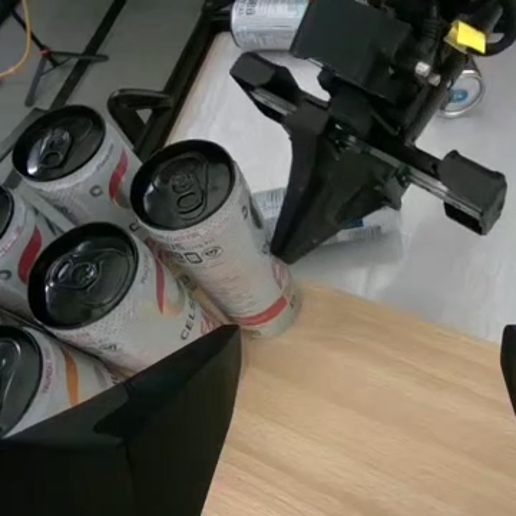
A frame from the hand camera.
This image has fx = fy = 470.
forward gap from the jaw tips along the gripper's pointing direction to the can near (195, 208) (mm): 118
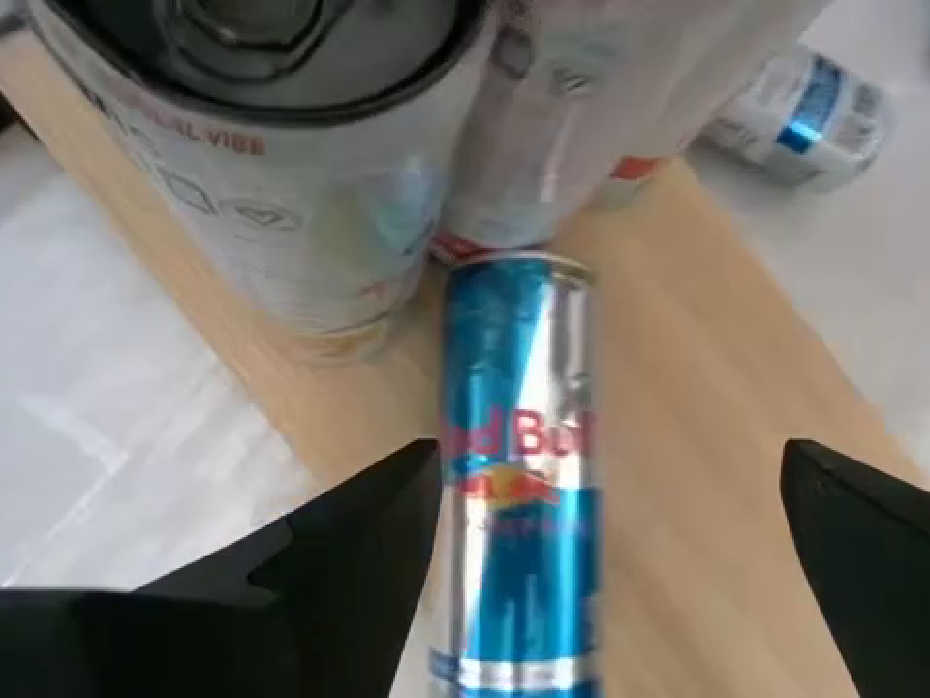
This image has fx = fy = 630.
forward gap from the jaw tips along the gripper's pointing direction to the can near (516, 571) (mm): 43
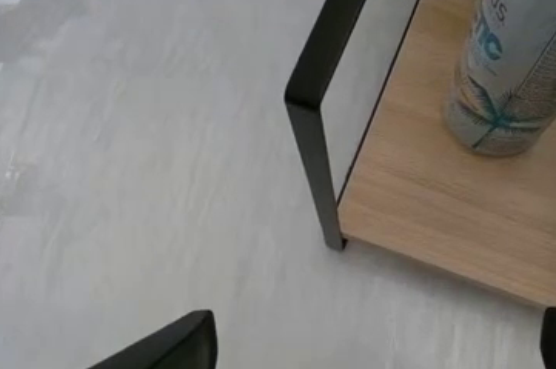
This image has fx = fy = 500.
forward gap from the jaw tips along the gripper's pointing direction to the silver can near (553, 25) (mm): 88
